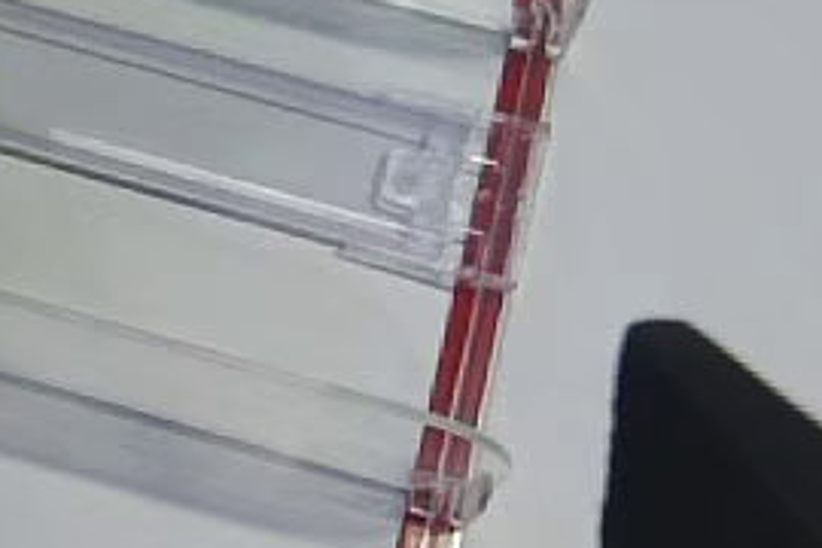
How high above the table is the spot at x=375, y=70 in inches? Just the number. 0.0
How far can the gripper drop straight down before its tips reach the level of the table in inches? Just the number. 6.8
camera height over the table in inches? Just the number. 11.6
